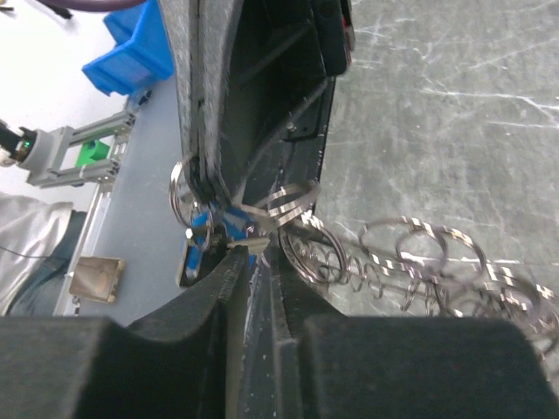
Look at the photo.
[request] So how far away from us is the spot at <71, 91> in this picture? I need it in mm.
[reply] That's 2002 millimetres.
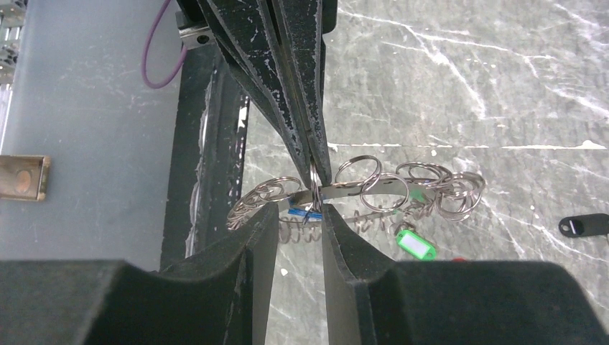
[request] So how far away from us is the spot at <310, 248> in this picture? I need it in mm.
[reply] That's 407 millimetres.
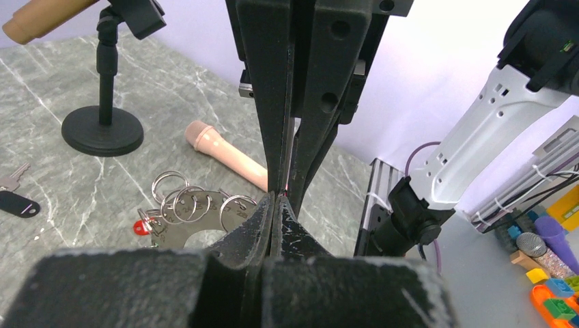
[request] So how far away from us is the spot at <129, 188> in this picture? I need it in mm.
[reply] That's 413 millimetres.
